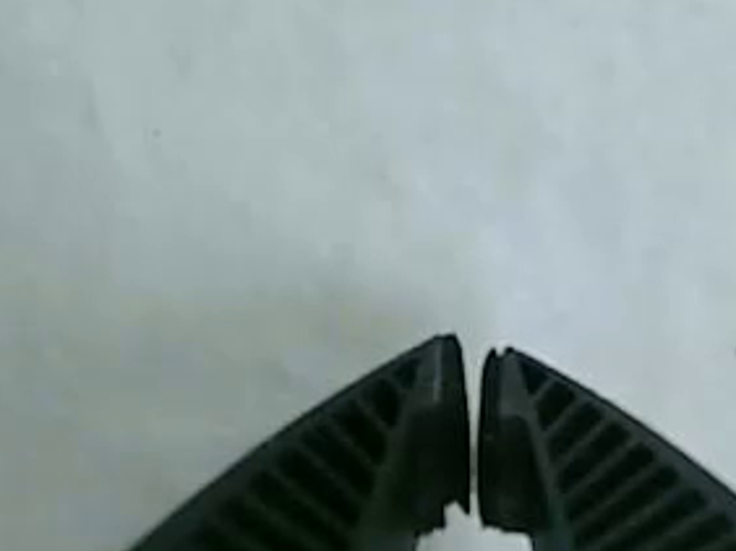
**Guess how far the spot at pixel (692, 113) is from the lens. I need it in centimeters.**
approx. 15.1 cm

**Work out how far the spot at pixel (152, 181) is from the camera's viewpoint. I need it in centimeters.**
approx. 15.1 cm

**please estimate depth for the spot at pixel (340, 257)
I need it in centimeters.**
approx. 15.1 cm

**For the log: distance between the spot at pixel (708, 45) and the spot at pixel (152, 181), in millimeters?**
approx. 73 mm

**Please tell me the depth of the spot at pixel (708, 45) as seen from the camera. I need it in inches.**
approx. 5.9 in

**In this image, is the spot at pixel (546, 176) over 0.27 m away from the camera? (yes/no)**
no

